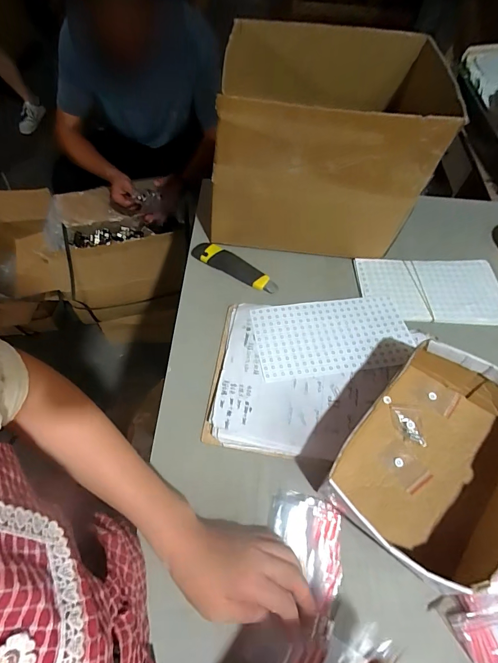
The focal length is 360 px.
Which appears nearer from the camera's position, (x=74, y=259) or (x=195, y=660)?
(x=195, y=660)

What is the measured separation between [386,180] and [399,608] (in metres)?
0.501

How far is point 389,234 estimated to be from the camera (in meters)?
0.569

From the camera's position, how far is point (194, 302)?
1.920 feet

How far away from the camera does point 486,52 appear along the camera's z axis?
3.104ft

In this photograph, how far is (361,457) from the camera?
457mm

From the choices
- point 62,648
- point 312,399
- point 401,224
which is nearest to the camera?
point 62,648

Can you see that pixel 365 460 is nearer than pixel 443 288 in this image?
Yes

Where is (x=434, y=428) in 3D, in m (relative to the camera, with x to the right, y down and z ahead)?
(0.232, 0.123, 0.483)

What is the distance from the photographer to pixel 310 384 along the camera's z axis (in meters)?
0.507

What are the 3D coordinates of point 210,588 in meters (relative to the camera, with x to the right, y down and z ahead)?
(-0.037, 0.241, 0.334)

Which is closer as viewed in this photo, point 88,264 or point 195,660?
point 195,660

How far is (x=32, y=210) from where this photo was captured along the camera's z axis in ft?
4.929

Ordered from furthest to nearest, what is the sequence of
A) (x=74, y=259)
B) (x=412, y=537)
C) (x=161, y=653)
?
1. (x=74, y=259)
2. (x=412, y=537)
3. (x=161, y=653)

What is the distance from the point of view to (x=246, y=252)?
622 millimetres

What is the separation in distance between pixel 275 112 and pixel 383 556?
519mm

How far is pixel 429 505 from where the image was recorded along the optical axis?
1.426 ft

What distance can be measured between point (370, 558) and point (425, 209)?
0.575 m

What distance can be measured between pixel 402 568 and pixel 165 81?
4.146 ft

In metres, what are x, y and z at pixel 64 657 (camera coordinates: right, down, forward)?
(-0.101, 0.178, 0.187)

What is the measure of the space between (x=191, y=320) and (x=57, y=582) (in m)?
0.407

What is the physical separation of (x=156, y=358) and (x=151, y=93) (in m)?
0.881

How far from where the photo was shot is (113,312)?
1.114 metres
